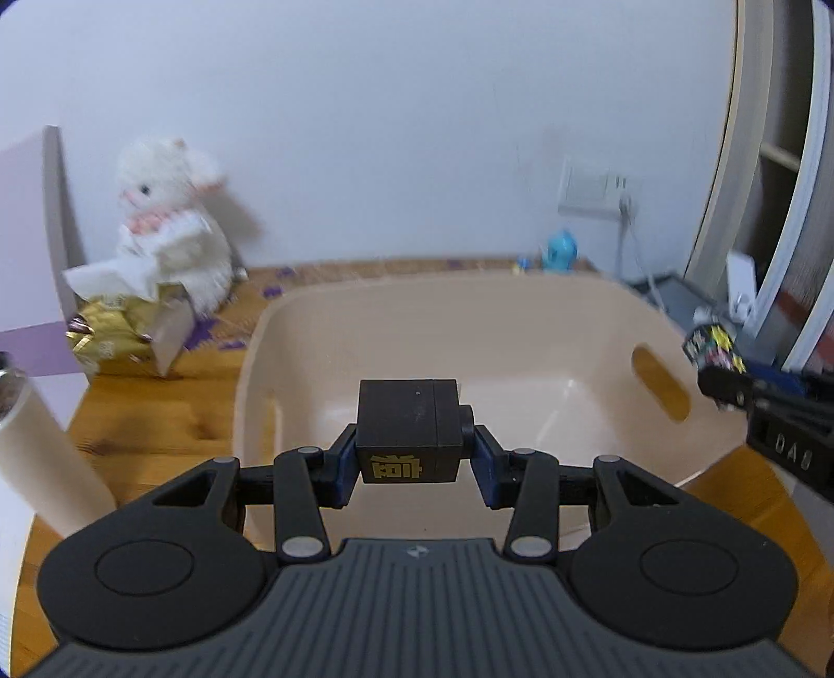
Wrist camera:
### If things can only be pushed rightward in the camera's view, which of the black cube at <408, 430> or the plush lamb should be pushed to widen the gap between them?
The black cube

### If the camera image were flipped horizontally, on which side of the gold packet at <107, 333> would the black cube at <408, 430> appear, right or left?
Left

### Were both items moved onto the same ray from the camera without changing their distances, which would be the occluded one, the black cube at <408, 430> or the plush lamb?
The plush lamb

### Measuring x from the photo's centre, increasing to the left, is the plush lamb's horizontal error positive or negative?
Positive

